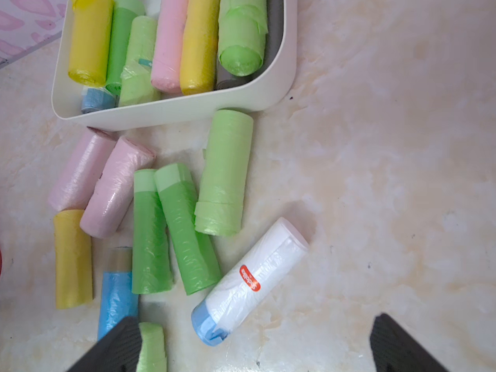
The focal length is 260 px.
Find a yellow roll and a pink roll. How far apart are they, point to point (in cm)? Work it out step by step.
Yellow roll: at (72, 239), depth ≈ 38.5 cm
Pink roll: at (72, 190), depth ≈ 39.5 cm
Difference in the image plane ≈ 6.7 cm
Depth difference = 39.5 − 38.5 = 1.0 cm
Straight-line distance = √(difference in the image plane² + depth difference²) = √(6.7² + 1.0²) = 6.8 cm
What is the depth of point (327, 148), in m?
0.299
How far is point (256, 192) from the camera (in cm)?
32.2
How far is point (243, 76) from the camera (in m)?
0.305
